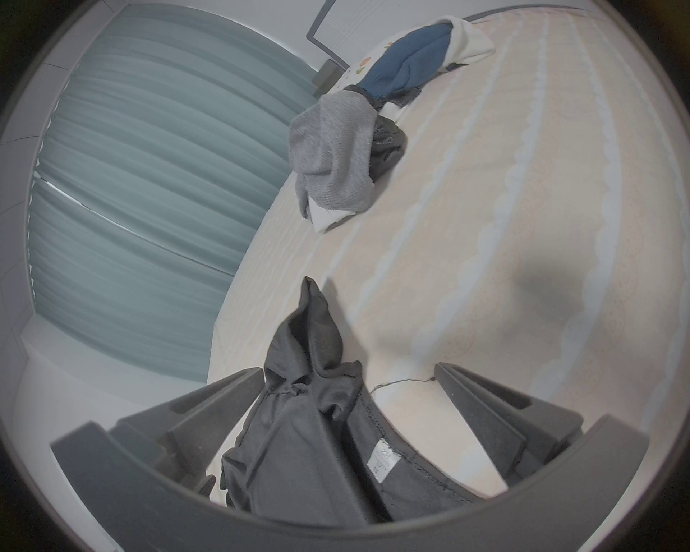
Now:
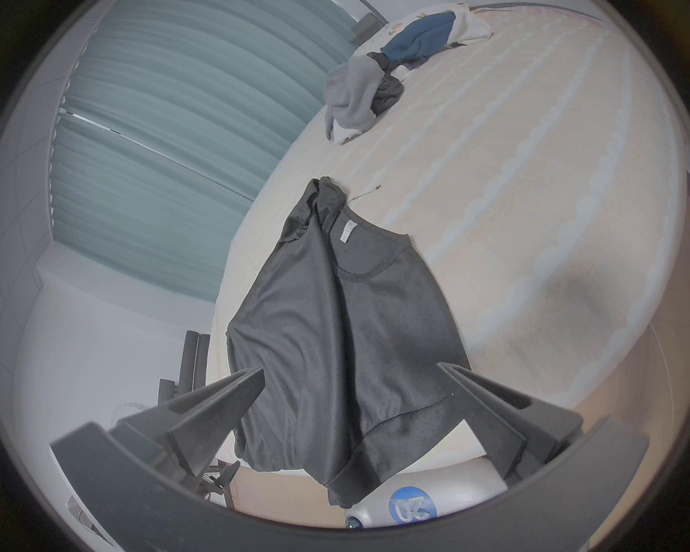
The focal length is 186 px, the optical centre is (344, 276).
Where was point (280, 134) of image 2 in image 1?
[256, 203]
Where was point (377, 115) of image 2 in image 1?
[376, 183]
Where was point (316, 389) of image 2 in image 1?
out of view
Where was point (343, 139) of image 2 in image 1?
[327, 225]
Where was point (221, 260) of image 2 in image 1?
[206, 339]
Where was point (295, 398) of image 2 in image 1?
out of view
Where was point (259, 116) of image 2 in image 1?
[230, 186]
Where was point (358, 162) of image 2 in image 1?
[366, 283]
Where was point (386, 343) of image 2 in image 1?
out of view
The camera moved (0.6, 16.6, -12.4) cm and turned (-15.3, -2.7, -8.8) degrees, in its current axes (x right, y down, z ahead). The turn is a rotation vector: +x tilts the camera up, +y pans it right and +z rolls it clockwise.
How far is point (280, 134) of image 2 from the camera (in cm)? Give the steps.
In image 1: (256, 203)
Lens distortion: too large to triangulate
Depth by eye ≈ 118.3 cm
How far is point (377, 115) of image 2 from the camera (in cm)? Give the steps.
In image 1: (376, 183)
Lens distortion: too large to triangulate
Depth by eye ≈ 31.7 cm
